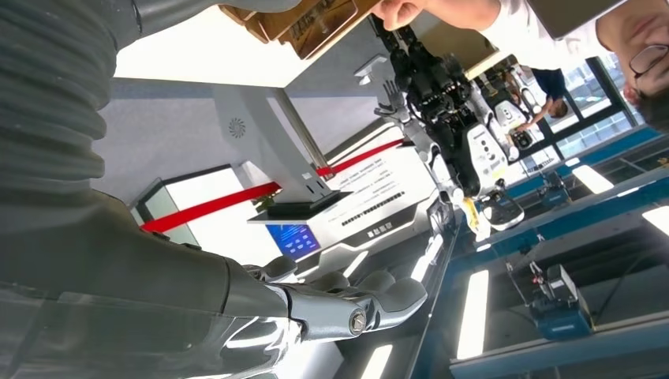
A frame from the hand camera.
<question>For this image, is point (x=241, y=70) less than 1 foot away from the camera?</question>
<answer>No.</answer>
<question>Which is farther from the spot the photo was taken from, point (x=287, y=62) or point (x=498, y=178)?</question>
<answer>Point (x=498, y=178).</answer>
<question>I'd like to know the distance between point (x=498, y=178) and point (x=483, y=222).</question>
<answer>1.0 feet.</answer>
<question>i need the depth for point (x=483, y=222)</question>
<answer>7.2 feet.</answer>
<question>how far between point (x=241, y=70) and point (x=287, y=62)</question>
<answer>0.3 feet.</answer>
